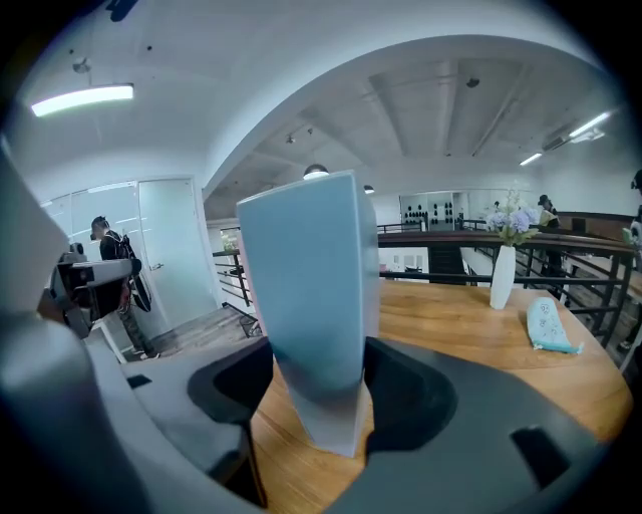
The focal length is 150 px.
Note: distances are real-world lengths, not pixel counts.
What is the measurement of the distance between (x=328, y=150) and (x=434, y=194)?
524.6 centimetres

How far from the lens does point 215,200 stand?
4387 mm

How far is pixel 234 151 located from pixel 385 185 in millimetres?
5986

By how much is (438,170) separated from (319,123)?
186.71 inches

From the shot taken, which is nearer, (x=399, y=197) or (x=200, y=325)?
(x=200, y=325)

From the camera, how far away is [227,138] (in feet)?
4.540

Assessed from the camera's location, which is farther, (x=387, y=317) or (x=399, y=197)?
(x=399, y=197)

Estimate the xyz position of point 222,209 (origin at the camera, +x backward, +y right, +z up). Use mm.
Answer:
(-4619, -3465, 1900)

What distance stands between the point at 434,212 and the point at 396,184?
236.0cm

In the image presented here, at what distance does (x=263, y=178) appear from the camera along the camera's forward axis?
479.9 cm

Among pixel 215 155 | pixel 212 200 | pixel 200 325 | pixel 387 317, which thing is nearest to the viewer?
pixel 387 317

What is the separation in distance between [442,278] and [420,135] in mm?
5149

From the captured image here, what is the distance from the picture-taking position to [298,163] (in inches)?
171.15

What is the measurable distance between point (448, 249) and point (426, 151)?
3701 mm

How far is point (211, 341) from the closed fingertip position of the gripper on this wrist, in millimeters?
2118

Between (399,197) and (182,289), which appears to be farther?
(399,197)

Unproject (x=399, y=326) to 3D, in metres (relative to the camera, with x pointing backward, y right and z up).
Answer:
(-0.394, 0.231, -0.185)

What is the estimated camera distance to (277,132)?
270.3 centimetres

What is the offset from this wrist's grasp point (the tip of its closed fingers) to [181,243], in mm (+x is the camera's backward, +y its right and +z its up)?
(-1775, -2198, 367)

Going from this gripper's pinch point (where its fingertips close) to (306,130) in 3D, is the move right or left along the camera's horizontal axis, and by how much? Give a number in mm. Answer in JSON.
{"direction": "left", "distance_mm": 322}

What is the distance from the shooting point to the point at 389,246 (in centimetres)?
79.5

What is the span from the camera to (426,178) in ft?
15.383

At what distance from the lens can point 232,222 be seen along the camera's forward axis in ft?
16.172

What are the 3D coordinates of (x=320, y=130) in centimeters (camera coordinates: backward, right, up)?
(-292.5, -0.4, 317.8)

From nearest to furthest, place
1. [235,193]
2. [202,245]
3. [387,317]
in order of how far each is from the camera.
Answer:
[387,317], [202,245], [235,193]

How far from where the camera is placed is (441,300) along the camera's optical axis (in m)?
0.467

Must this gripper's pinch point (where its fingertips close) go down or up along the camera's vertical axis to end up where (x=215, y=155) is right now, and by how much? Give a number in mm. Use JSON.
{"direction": "up", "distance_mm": 1616}
